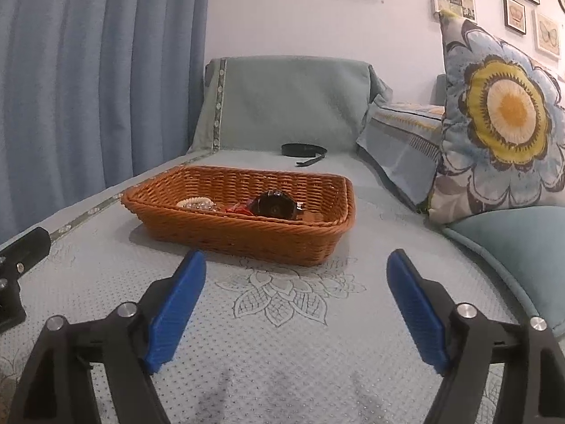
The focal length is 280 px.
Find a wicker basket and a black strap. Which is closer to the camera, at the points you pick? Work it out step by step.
Wicker basket: at (270, 239), depth: about 28.9 cm
Black strap: at (290, 150), depth: about 112.1 cm
Comparison: 28.9 < 112.1
Answer: wicker basket
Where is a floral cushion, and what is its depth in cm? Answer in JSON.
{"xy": [524, 139], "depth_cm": 33.1}
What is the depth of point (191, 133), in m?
1.304
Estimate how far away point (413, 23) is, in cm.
124.6
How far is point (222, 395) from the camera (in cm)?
14.0
